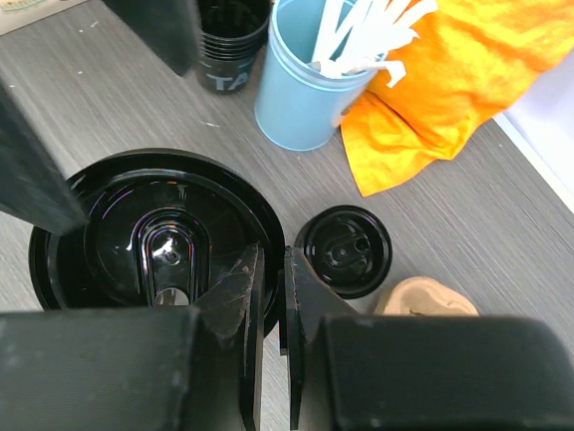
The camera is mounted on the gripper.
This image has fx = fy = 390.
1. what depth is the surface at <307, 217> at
Close to 45.3cm.
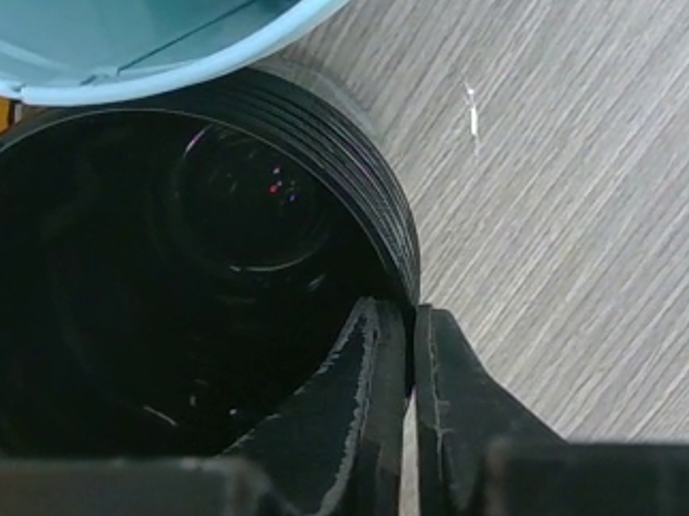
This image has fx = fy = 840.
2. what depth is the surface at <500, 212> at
Close to 26.9cm.
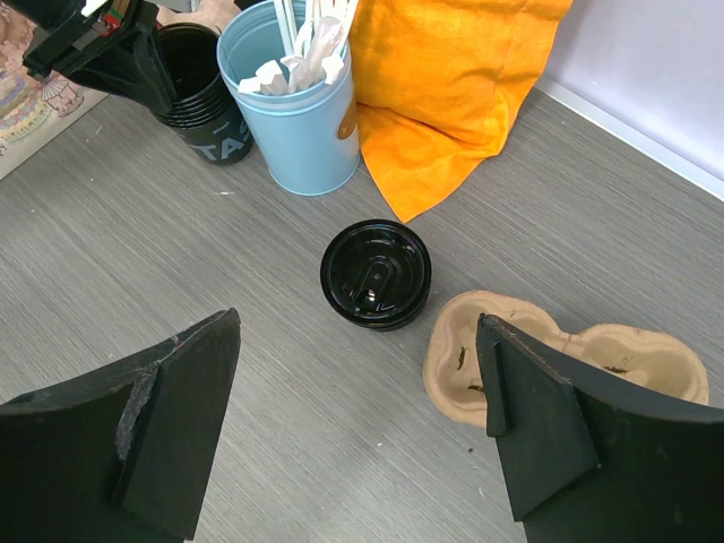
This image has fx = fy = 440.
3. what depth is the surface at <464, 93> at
Close to 42.2cm.
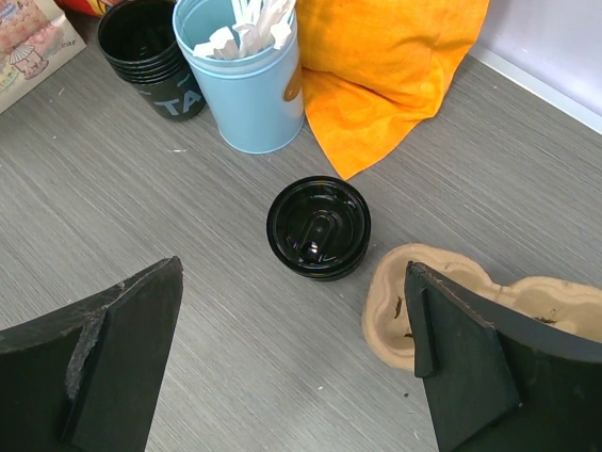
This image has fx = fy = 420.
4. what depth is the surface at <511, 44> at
Close to 50.7cm.
